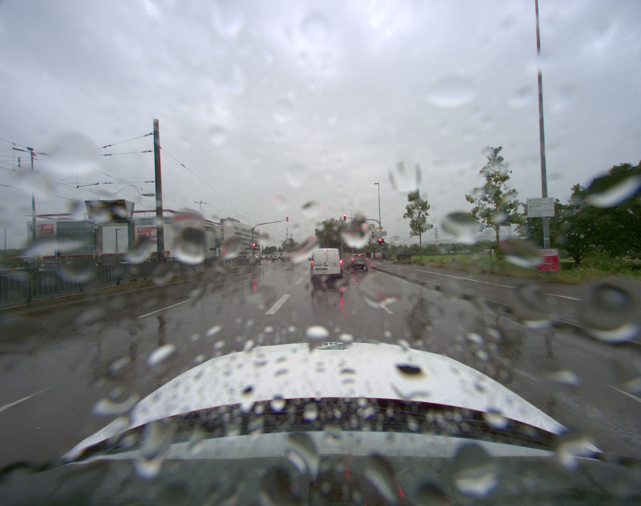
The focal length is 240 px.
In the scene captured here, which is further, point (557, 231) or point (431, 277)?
point (557, 231)

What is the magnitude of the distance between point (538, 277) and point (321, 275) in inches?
373

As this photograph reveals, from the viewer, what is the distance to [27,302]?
6.75 m

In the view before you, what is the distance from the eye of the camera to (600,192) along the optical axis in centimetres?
2948

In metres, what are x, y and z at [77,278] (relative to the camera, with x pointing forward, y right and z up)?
(8.07, -8.35, -0.89)

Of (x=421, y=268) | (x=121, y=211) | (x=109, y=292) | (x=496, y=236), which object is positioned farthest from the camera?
(x=421, y=268)

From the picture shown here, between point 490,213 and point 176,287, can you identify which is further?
point 490,213

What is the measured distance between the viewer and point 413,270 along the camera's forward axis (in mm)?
16716

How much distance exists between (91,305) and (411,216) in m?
25.4

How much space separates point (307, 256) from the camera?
12439 mm

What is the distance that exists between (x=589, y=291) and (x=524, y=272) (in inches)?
166

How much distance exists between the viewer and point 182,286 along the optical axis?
11.7 metres

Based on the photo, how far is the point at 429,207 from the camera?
81.9 ft

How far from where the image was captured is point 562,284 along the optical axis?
8.25 metres

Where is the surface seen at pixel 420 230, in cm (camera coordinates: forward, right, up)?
(2524, 1009, 222)

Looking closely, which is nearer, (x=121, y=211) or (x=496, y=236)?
(x=121, y=211)

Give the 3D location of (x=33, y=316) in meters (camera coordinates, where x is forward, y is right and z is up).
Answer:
(6.23, -7.58, -1.66)

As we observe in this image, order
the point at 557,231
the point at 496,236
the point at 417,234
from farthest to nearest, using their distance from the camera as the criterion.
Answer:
the point at 557,231
the point at 417,234
the point at 496,236

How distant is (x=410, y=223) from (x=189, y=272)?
21.3 metres

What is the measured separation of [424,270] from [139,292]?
15692mm

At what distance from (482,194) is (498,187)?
85 cm

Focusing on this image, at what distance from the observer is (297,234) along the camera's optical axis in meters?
12.4

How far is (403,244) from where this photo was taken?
31293 millimetres
